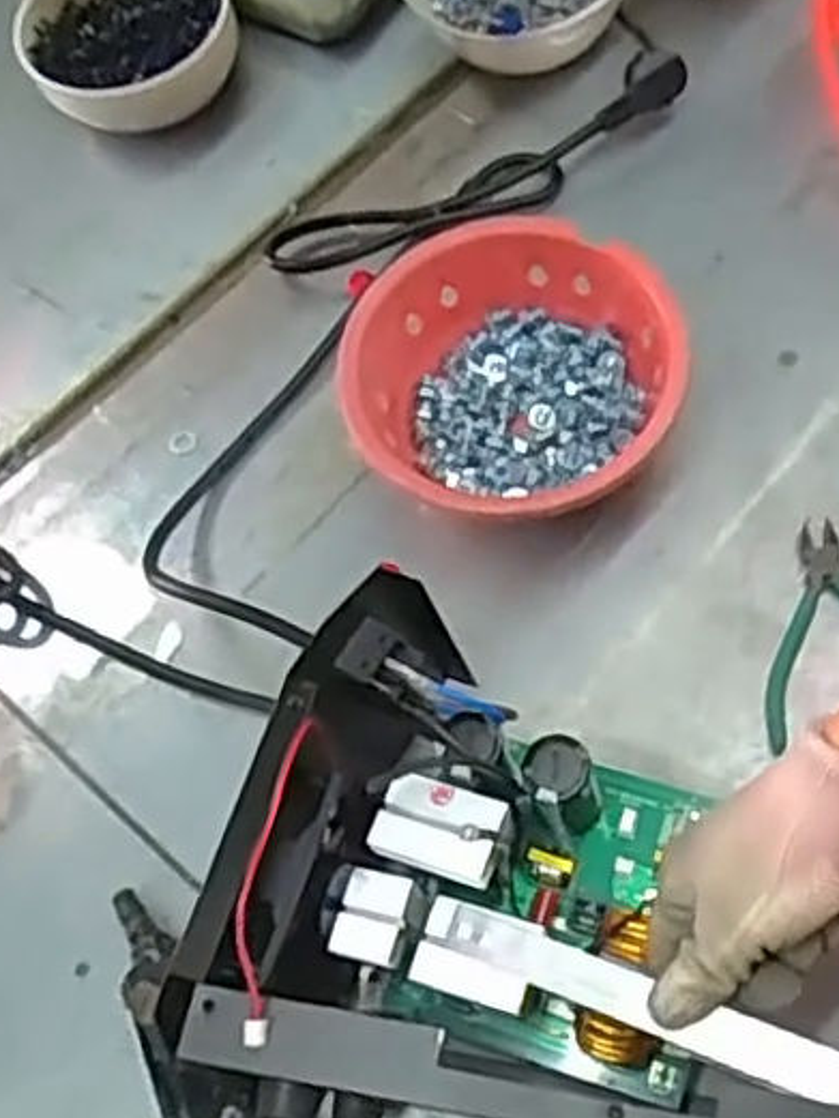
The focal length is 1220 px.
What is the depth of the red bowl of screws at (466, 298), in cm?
66.0
